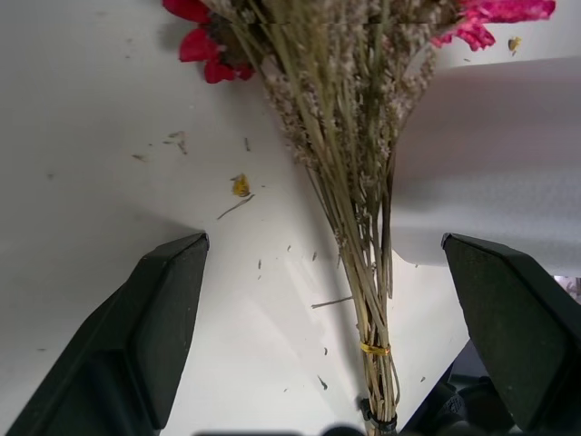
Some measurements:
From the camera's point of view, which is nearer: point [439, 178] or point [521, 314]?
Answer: Looks like point [521, 314].
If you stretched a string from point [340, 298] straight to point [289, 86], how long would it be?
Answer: About 9.9 cm, straight-line.
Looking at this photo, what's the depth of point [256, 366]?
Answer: Somewhere near 13.2 cm.
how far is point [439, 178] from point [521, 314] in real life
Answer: It comes to 5.0 cm.
